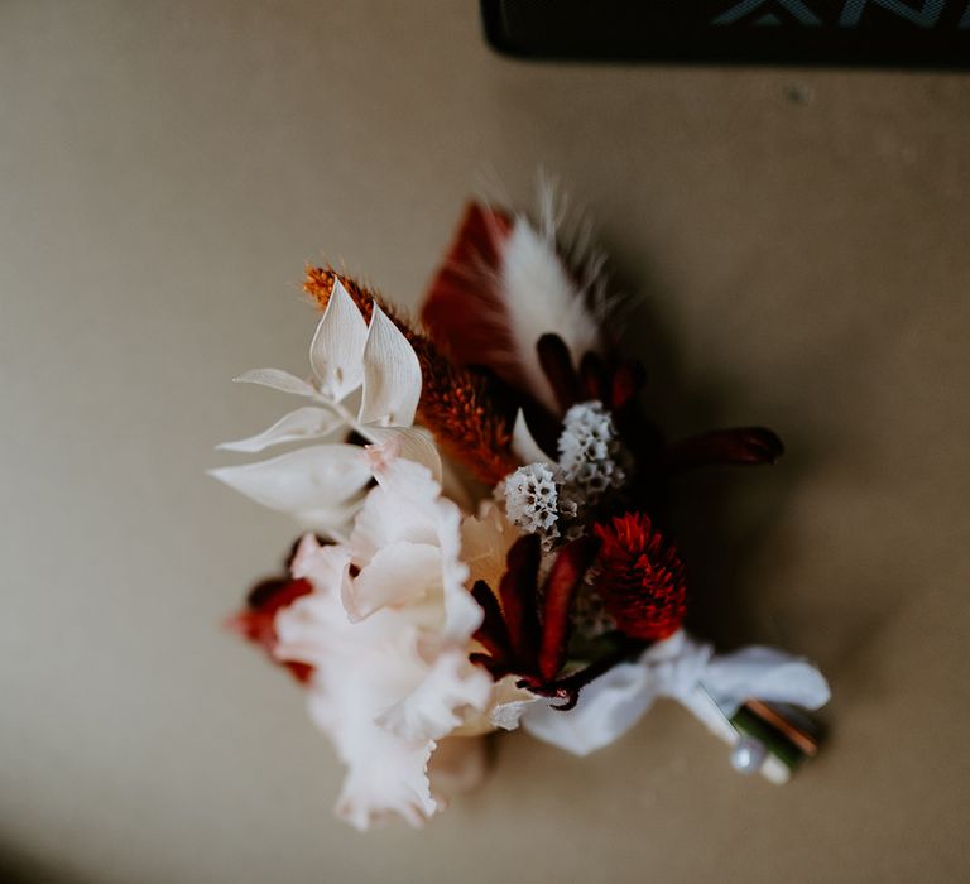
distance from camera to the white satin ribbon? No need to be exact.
Approximately 9in.
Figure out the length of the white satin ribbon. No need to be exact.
Around 2in long.
